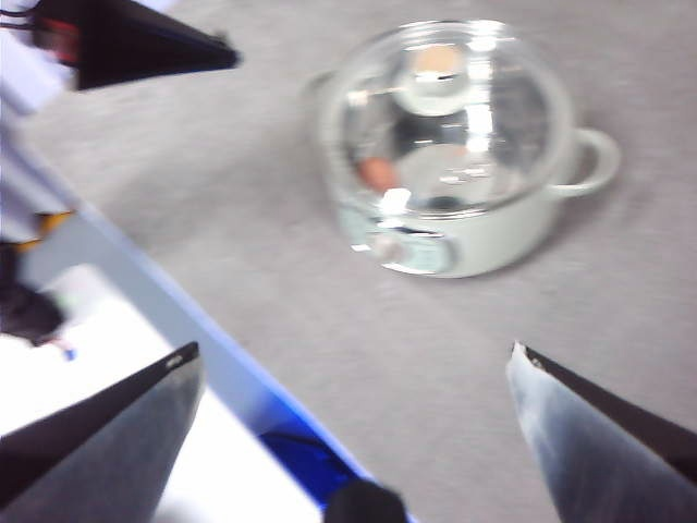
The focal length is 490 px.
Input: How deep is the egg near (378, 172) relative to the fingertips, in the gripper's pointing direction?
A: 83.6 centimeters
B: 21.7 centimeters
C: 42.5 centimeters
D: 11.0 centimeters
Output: C: 42.5 centimeters
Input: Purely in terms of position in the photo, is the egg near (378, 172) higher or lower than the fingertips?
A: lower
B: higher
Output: B: higher
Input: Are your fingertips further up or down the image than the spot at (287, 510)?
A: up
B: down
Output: A: up
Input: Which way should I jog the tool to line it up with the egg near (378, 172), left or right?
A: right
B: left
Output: A: right
